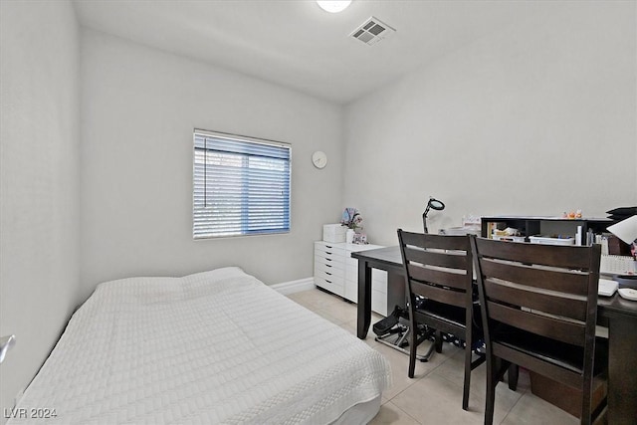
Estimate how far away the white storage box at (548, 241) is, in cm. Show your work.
Opposite edges: (529, 240), (574, 242)
Actual span ≈ 29.8 cm
Apparent span = sqrt((574 - 529)^2 + (242 - 240)^2) = 45 px
Focal length ≈ 260 px
Depth = focal length * actual span / apparent span = 260 * 29.8 / 45 = 172.2 cm
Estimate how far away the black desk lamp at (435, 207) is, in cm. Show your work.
Opposite edges: (444, 203), (423, 232)
Actual span ≈ 35.3 cm
Apparent span = sqrt((444 - 423)^2 + (232 - 203)^2) = 36 px
Depth = focal length * actual span / apparent span = 260 * 35.3 / 36 = 254.9 cm
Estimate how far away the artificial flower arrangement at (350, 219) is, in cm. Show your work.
Opposite edges: (340, 219), (362, 219)
Actual span ≈ 29.6 cm
Apparent span = 362 - 340 = 22 px
Depth = focal length * actual span / apparent span = 260 * 29.6 / 22 = 349.8 cm
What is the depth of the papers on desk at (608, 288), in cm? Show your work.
Opposite edges: (598, 287), (618, 287)
Actual span ≈ 9.6 cm
Apparent span = 618 - 598 = 20 px
Depth = focal length * actual span / apparent span = 260 * 9.6 / 20 = 124.8 cm
